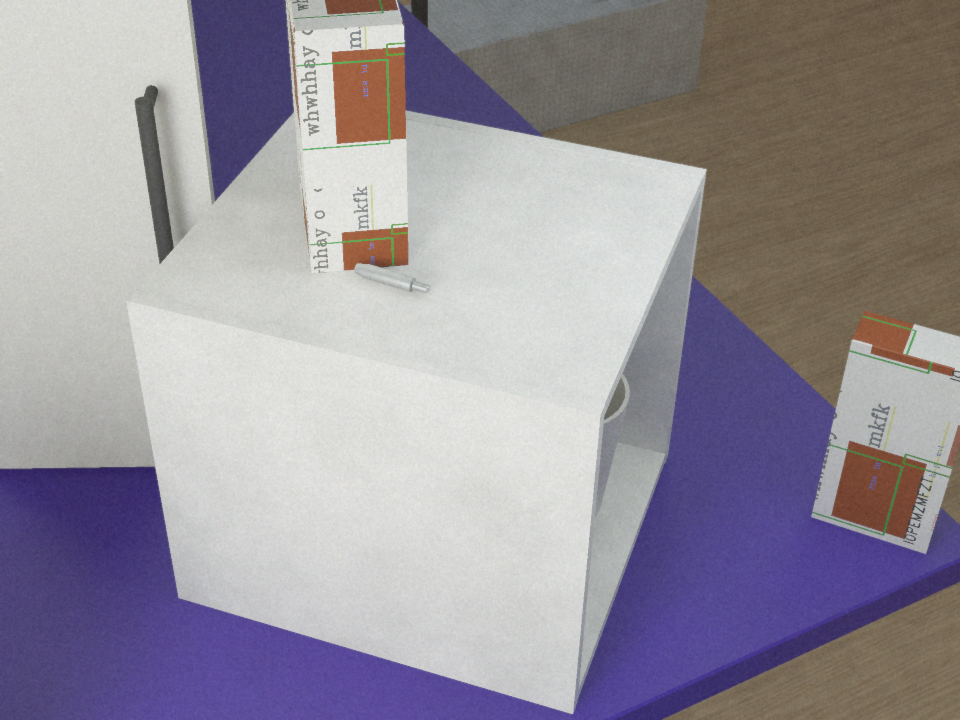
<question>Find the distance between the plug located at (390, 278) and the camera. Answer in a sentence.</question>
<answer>That's 88.5 cm.</answer>
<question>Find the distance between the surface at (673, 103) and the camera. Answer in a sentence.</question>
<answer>That's 343.8 cm.</answer>
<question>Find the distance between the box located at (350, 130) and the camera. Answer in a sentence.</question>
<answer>That's 83.9 cm.</answer>
